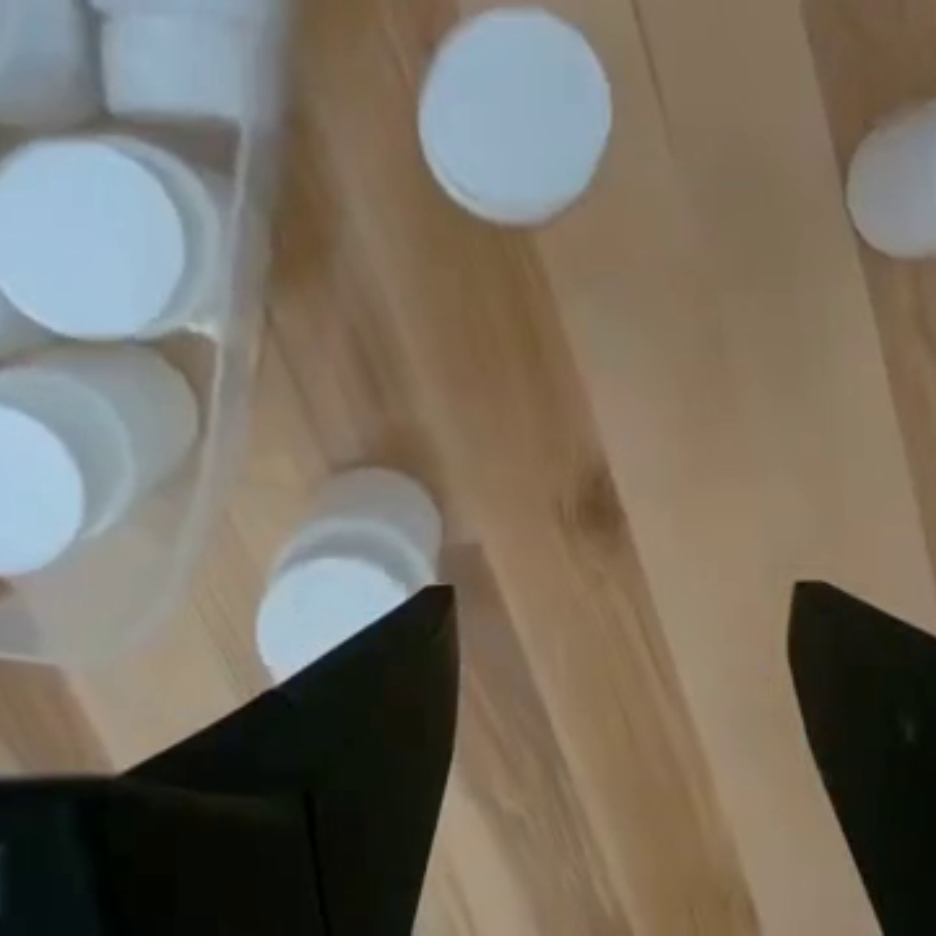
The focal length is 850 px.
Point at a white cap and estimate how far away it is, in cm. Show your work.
Location: (513, 102)
Edge pixels: (424, 84), (605, 144)
Apparent size = √((605 - 424)² + (144 - 84)²) = 191 px
Actual size ≈ 3.5 cm
Depth = focal length · actual size / apparent size = 850 · 3.5 / 191 = 15.6 cm
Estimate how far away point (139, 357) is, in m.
0.21
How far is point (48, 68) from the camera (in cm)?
17.2
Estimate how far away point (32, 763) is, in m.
0.26
